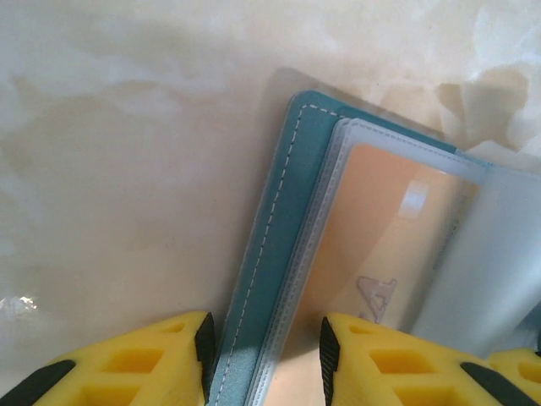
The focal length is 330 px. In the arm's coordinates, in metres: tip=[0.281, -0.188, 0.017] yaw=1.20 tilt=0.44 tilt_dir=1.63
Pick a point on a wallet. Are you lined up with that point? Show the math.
Wallet: pixel (275, 237)
Going straight down, the gripper lands at: (267, 327)
Error right in the picture ≈ 0.002 m
Error up in the picture ≈ 0.029 m
Picture right, in the arm's axes = (cos(yaw), sin(yaw)) = (cos(1.20), sin(1.20)) = (0.362, 0.932)
Picture up, in the arm's axes = (-sin(yaw), cos(yaw)) = (-0.932, 0.362)
Move = error right * picture right + error up * picture up = 0.002 * (0.362, 0.932) + 0.029 * (-0.932, 0.362) = (-0.026, 0.012) m
Goal = tip + move = (0.281, -0.188) + (-0.026, 0.012) = (0.255, -0.176) m
Length of the move = sqrt((-0.026)^2 + 0.012^2) = 0.029 m
Lined up (within 0.02 m)? 0.029 >= 0.02, so no
